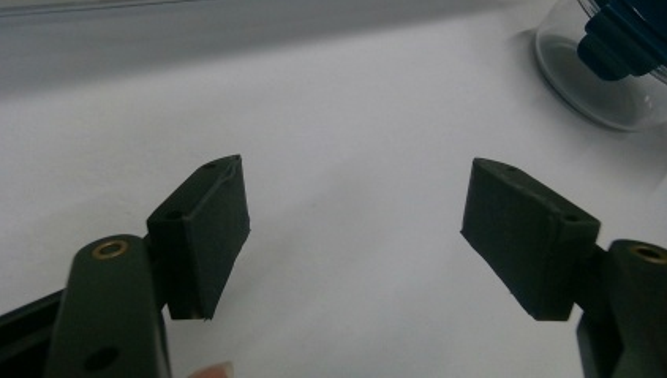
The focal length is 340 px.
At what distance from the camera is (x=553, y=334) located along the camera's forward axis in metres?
0.17

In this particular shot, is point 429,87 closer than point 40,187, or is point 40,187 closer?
point 40,187

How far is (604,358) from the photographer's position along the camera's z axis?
6.6 centimetres

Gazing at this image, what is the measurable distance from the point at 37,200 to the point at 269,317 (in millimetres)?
94

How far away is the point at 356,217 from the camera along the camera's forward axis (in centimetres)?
16.3

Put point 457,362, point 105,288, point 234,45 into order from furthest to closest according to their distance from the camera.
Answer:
point 234,45, point 457,362, point 105,288

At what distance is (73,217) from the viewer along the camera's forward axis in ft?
0.41

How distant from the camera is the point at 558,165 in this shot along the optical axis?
23.6cm

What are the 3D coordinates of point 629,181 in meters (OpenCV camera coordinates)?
(0.222, -0.006, 0.255)

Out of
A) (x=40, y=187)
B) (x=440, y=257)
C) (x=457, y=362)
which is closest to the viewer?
(x=40, y=187)

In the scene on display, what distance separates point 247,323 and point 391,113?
141mm

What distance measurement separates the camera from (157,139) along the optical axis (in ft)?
0.49

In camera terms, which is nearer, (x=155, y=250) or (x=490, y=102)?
(x=155, y=250)

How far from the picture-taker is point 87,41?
0.16 metres

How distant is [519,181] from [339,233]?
0.08m

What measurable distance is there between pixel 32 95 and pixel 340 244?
0.467 feet

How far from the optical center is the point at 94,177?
0.13 meters

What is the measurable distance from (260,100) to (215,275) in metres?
0.12

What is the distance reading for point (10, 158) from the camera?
4.95 inches

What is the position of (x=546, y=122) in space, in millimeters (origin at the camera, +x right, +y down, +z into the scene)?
(160, -50, 256)

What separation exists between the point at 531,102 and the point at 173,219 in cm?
27.8

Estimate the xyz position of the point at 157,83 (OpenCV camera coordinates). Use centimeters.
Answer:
(-8.4, -5.1, 16.3)

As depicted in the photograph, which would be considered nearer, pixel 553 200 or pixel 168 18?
pixel 553 200
